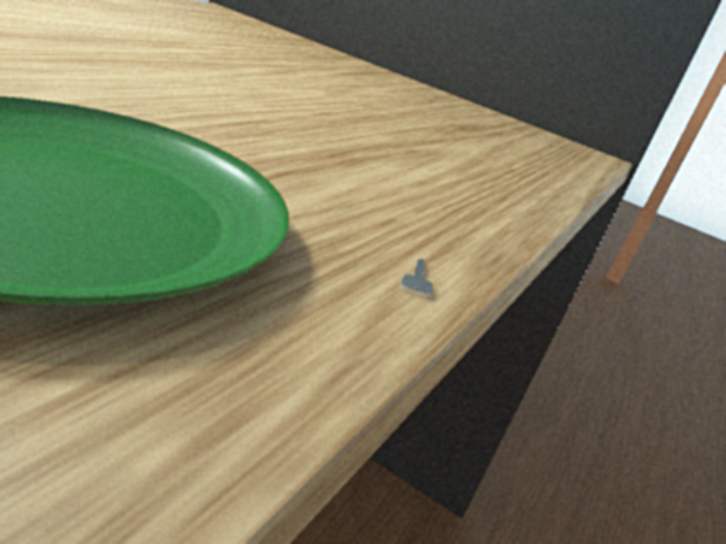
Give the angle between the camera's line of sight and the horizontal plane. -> about 26 deg
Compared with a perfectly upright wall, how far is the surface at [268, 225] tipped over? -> about 61 deg
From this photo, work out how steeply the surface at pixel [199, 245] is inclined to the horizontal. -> about 0 deg
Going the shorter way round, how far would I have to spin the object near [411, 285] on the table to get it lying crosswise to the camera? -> about 79 deg
